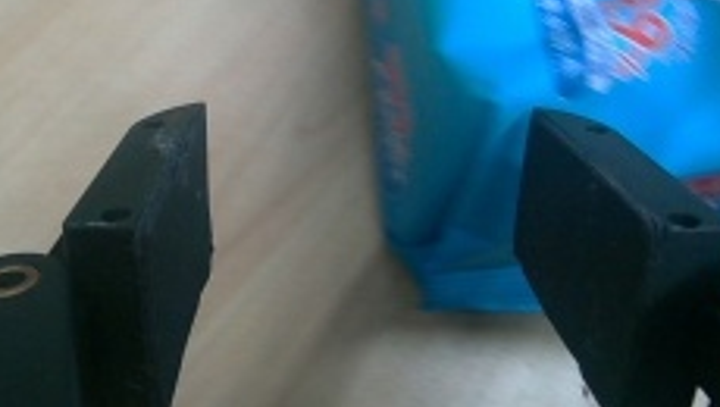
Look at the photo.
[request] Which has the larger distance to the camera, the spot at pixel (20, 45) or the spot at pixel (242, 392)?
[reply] The more distant is the spot at pixel (20, 45).
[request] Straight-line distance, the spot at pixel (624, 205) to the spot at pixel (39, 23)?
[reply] I'd say 15.4 cm.
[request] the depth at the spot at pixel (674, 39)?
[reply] Roughly 13.2 cm.
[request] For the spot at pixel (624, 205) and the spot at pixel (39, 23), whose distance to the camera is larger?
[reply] Looks like the spot at pixel (39, 23).
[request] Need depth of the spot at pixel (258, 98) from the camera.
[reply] I'd estimate 17.2 cm.
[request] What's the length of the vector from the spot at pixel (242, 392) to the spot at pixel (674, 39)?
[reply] About 11.1 cm.
